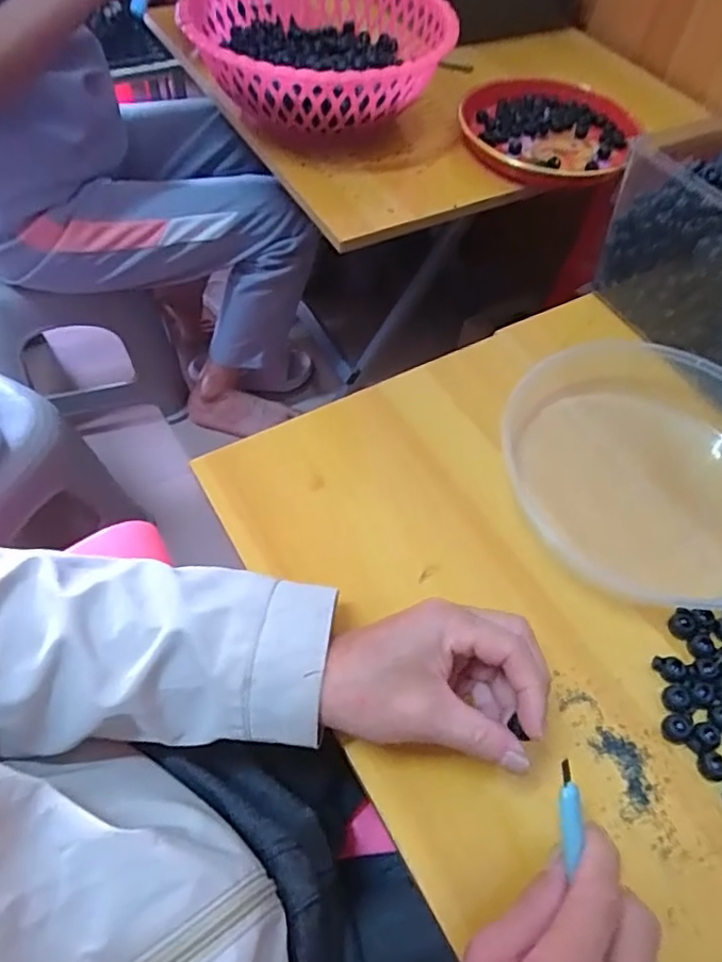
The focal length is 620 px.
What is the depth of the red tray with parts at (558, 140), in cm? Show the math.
Endpoints: (458, 111), (627, 154)
Real size ≈ 21.3 cm
Size in the image = √((627 − 458)² + (154 − 111)²) = 174 px
Depth = focal length × real size ÷ size in the image = 620 × 21.3 ÷ 174 = 75.9 cm
